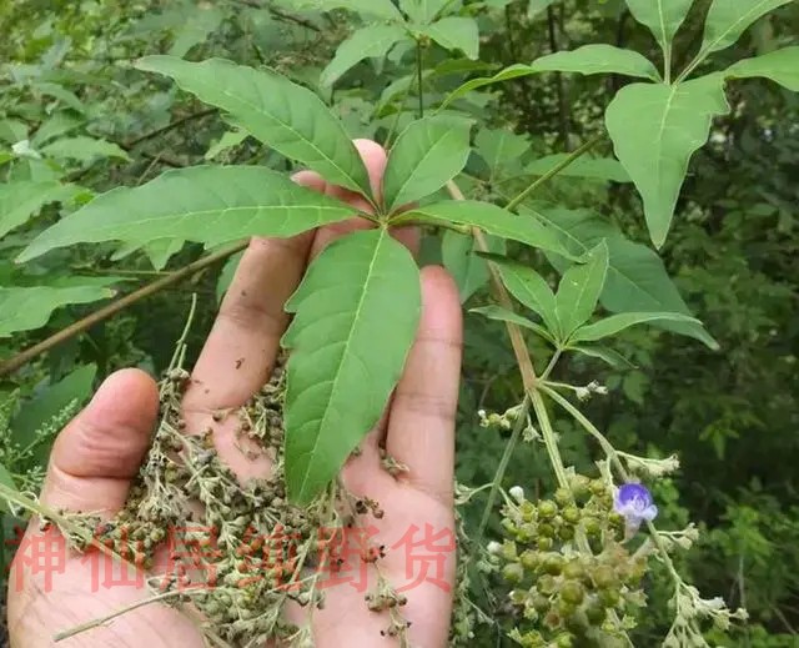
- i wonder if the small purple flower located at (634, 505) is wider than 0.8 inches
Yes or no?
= no
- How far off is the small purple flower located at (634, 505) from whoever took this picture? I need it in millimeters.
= 320
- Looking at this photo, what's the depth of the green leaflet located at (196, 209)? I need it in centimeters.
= 35.4
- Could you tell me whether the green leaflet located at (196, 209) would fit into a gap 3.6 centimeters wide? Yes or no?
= yes
